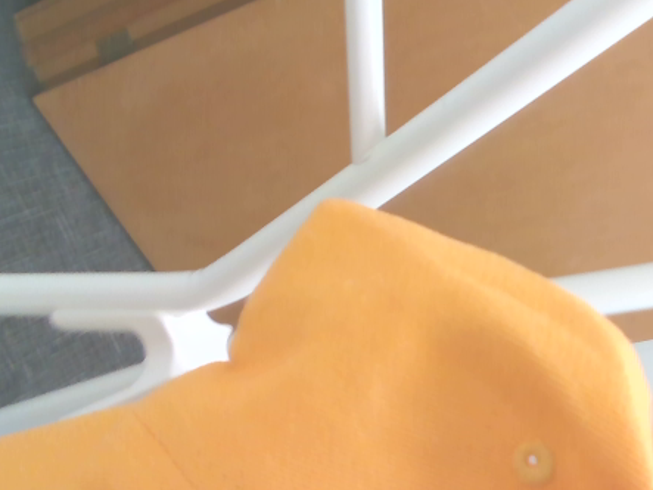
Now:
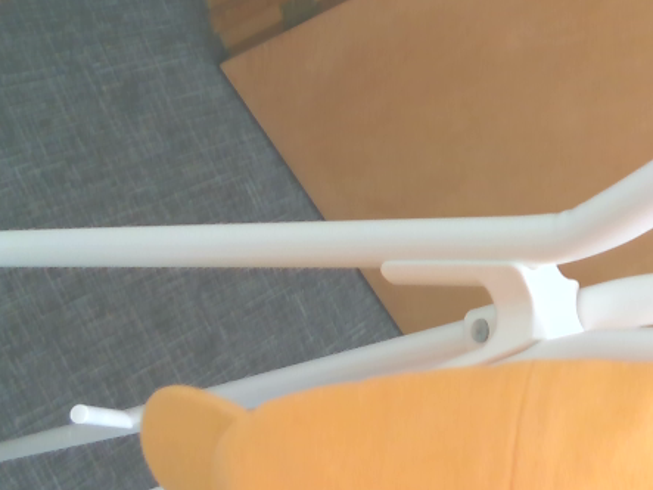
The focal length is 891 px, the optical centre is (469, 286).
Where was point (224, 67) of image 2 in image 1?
[37, 100]
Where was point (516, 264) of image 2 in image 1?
[160, 314]
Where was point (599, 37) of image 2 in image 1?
[407, 88]
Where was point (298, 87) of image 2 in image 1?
[114, 123]
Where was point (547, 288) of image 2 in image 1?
[193, 333]
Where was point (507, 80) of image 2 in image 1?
[323, 124]
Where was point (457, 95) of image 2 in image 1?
[275, 136]
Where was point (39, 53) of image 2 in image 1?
out of view
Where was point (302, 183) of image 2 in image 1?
[120, 218]
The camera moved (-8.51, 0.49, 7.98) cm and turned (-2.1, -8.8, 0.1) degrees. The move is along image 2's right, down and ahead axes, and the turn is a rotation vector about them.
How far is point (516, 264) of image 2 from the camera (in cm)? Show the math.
In image 1: (160, 314)
Lens distortion: small
Without the rotation = (160, 314) rotated by (2.1, 8.8, -0.1) degrees = (307, 281)
Shift in x = 307 - 516 = -209 px
Pixels from centre = 307 - 469 = -162 px
Depth = (focal length * move right - pixels from centre * move ahead) / shift = (891 * (-8.51) - (-162) * 7.98) / (-209) = (-7582.41 - (-1292.76)) / (-209) = -6289.65 / (-209) = 30.1 cm
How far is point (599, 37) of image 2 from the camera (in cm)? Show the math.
In image 1: (407, 88)
Lens distortion: small
Without the rotation = (407, 88) rotated by (2.1, 8.8, -0.1) degrees = (544, 53)
Shift in x = 544 - 599 = -55 px
Pixels from centre = 544 - 469 = 75 px
Depth = (focal length * move right - pixels from centre * move ahead) / shift = (891 * (-8.51) - 75 * 7.98) / (-55) = (-7582.41 - 598.5) / (-55) = -8180.91 / (-55) = 148.7 cm
